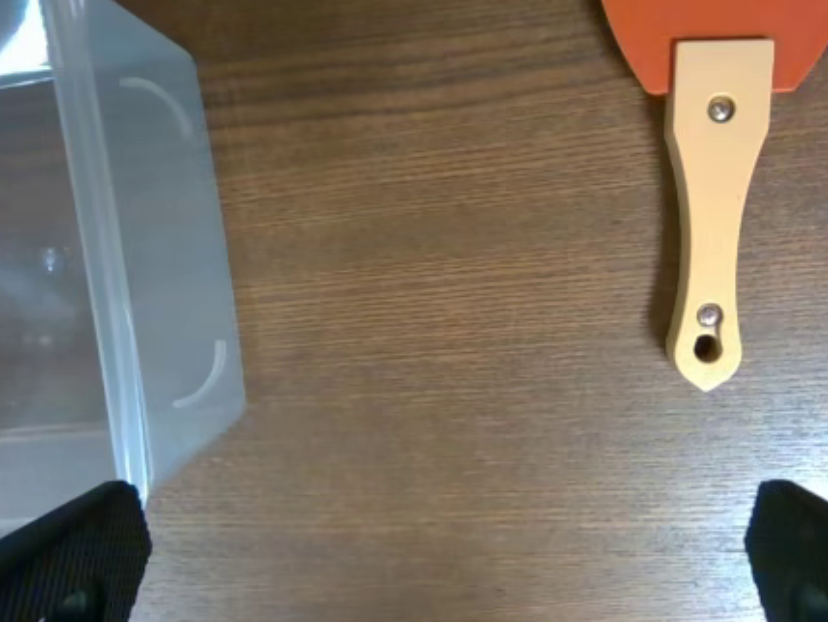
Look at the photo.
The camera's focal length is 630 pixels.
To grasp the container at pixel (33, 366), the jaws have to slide left.
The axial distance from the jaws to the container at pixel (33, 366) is 18.0 cm.
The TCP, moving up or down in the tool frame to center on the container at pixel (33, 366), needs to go 8.7 cm down.
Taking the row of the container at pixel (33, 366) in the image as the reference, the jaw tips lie below it.
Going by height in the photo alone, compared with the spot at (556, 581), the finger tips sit higher.
